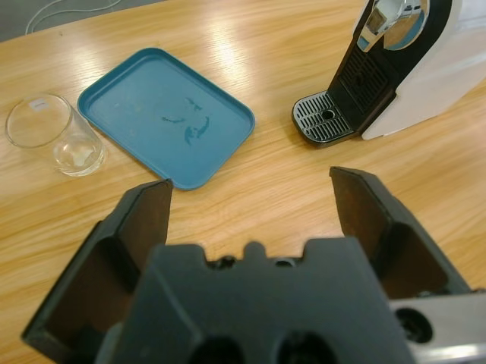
I'd like to know the width of the blue tray at (168, 117). Give it in millimetres. Roughly is fine. Write numbers in words.
=> two hundred thirty-eight millimetres
From the camera, how far is the blue tray at (168, 117), in millimetres? Roughly is fine. Write numbers in words.
=> three hundred forty-eight millimetres
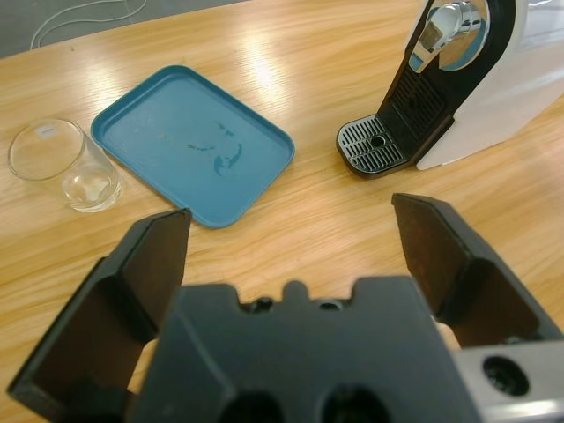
I'd like to know the width of the flat teal rectangular plastic tray at (189, 142). Give it in millimetres. Roughly is fine. Write numbers in words.
=> two hundred thirty-eight millimetres
From the camera, how far is the perforated drip grate at (372, 145), in millimetres? Roughly is fine. Write numbers in words.
=> three hundred forty-eight millimetres
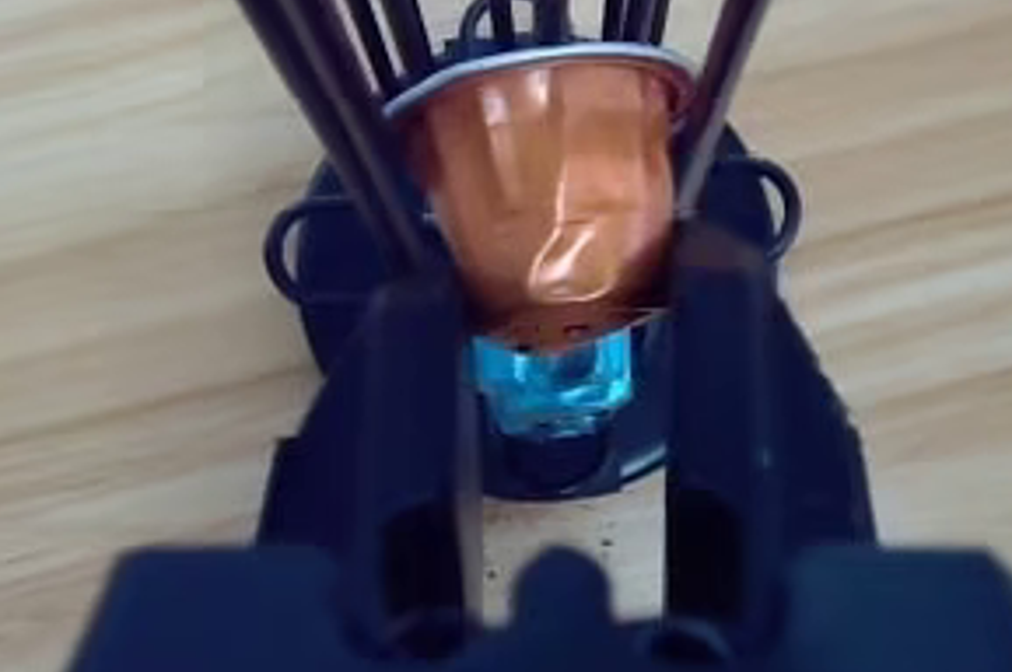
I'd like to know the width of the orange capsule at (548, 180). Give it in millimetres. Roughly is fine. Write numbers in words.
=> twenty-six millimetres
From the camera, how far is the orange capsule at (548, 180), in millimetres? Roughly is fine. Write numbers in words.
=> one hundred three millimetres
